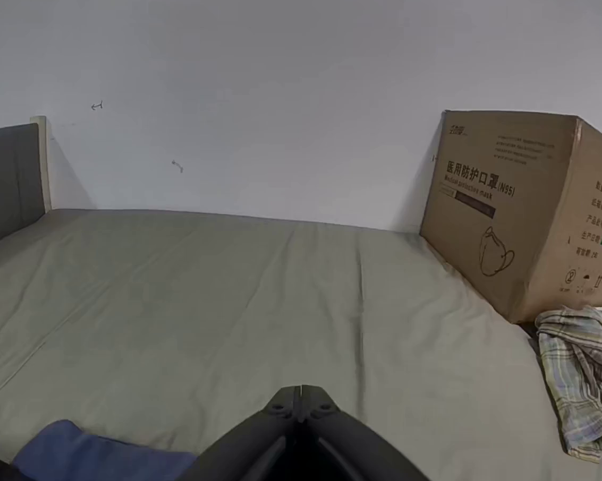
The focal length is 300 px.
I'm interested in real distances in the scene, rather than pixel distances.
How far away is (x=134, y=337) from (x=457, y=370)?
518mm

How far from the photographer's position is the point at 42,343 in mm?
336

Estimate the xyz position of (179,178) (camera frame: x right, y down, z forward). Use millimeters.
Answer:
(-425, -225, 999)

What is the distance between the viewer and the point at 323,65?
0.902 metres

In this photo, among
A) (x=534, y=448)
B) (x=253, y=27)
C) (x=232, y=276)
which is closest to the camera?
(x=534, y=448)

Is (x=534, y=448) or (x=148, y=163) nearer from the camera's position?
(x=534, y=448)

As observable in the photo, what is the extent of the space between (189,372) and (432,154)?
1.061 meters

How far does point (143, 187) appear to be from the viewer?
99.4 cm

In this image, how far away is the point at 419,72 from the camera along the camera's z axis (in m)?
0.923

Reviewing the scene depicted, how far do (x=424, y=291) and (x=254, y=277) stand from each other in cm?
39.7

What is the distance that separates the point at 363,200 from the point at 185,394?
91.3cm

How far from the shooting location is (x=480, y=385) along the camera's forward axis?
0.386 meters

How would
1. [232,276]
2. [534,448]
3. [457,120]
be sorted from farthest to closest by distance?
[457,120] → [232,276] → [534,448]

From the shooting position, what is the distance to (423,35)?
867 millimetres

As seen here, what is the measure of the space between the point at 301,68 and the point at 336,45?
145 mm

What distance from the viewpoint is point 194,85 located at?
888mm

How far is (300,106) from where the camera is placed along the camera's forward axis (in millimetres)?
950

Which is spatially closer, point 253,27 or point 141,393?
point 141,393

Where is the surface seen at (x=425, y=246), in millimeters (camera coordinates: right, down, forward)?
(432, 16, 993)

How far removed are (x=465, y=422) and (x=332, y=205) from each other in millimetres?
858

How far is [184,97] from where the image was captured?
900 mm

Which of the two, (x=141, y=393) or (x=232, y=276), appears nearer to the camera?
(x=141, y=393)

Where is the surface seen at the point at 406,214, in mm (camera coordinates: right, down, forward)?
(407, -104, 1120)
